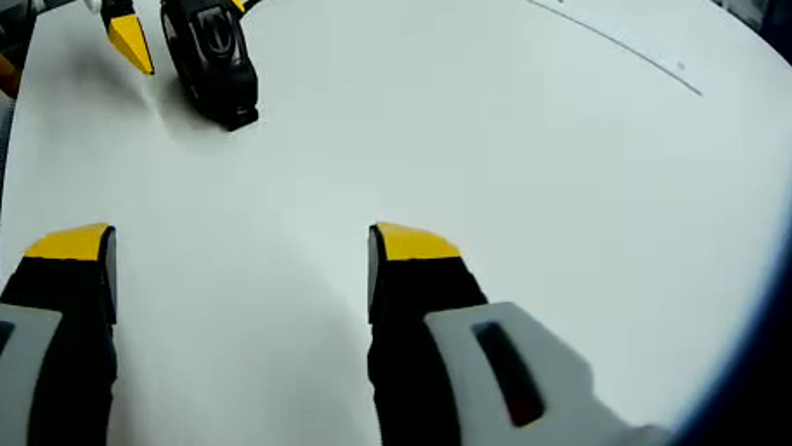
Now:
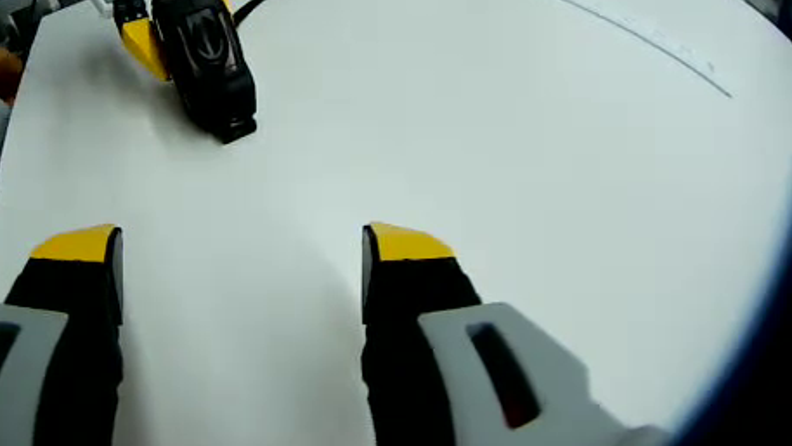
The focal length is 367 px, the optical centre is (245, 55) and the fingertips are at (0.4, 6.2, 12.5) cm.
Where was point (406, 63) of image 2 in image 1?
[394, 62]
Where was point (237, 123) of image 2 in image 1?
[242, 111]
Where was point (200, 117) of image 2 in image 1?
[206, 107]
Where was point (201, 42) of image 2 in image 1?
[212, 37]
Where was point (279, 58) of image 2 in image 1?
[275, 57]
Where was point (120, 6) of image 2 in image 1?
[108, 2]
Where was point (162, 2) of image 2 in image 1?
[174, 0]
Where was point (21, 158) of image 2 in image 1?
[29, 151]
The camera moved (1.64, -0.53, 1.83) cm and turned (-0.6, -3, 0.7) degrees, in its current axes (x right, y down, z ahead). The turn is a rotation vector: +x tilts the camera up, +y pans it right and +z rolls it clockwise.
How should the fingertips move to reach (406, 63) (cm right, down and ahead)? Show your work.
Same point in image 1: (394, 62)
Lens distortion: too large to triangulate
Depth ~ 26.1 cm
Right of the camera ~ 12.3 cm
Down from the camera ~ 0.6 cm
Offset = (right, down, depth) - fingertips = (12.3, 0.6, 26.1) - (0.4, 6.2, 12.5) = (11.9, -5.6, 13.6) cm
Between the fingers? no
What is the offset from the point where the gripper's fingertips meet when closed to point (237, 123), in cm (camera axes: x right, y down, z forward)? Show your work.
Same point in image 1: (242, 111)
Lens distortion: small
Corrected for the turn = (242, 111) rotated by (0.6, 3, -0.7) degrees = (262, 107)
Disparity in x = 262 - 237 = 25 px
Pixels from centre = 262 - 245 = 17 px
Depth = (focal length * move right - pixels from centre * move ahead) / disparity = (367 * 1.64 - 17 * 1.83) / 25 = (601.88 - 31.11) / 25 = 570.77 / 25 = 22.8 cm
Right of the camera = (x - centre x) * depth / focal length = (237 - 245) * 22.8 / 367 = -0.5 cm
Down from the camera = (y - centre y) * depth / focal length = (123 - 55) * 22.8 / 367 = 4.2 cm
Offset = (right, down, depth) - fingertips = (-0.5, 4.2, 22.8) - (0.4, 6.2, 12.5) = (-0.9, -2.0, 10.3) cm
Between the fingers? no
